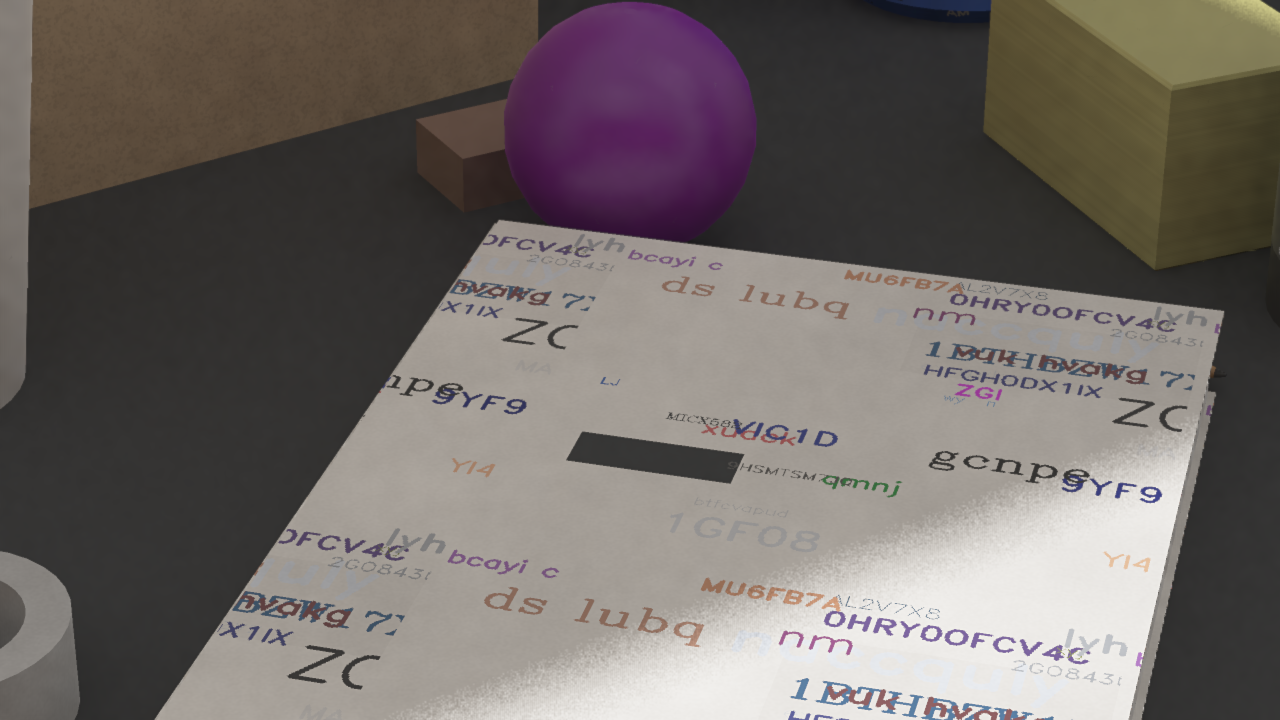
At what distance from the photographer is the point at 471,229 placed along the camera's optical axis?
2.452 ft

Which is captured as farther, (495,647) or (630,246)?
(630,246)

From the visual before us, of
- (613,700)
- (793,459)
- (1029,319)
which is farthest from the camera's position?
(1029,319)

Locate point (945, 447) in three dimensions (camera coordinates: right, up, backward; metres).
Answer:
(0.059, -0.017, -0.622)

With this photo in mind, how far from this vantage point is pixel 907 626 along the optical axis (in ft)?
1.865

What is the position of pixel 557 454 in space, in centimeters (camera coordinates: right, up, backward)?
(-1.6, -1.8, -61.9)

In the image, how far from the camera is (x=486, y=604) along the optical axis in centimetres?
57.4

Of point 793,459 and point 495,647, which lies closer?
point 495,647

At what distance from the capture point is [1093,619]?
571 mm

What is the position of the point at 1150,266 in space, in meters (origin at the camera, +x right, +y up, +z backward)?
(0.115, 0.021, -0.731)

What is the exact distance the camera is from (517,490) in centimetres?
60.8

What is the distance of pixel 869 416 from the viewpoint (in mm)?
632

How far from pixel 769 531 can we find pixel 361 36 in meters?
0.241

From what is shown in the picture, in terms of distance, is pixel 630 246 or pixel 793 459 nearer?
pixel 793 459

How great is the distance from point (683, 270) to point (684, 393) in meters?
0.053

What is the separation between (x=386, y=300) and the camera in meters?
0.717

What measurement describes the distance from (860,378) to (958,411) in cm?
2.3

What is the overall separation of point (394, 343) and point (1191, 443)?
0.581ft

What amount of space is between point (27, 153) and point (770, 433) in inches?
6.41

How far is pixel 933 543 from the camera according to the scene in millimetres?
592

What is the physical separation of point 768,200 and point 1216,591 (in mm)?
185

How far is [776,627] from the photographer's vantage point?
56.8 centimetres

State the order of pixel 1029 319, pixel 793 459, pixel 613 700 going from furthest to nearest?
pixel 1029 319 > pixel 793 459 > pixel 613 700
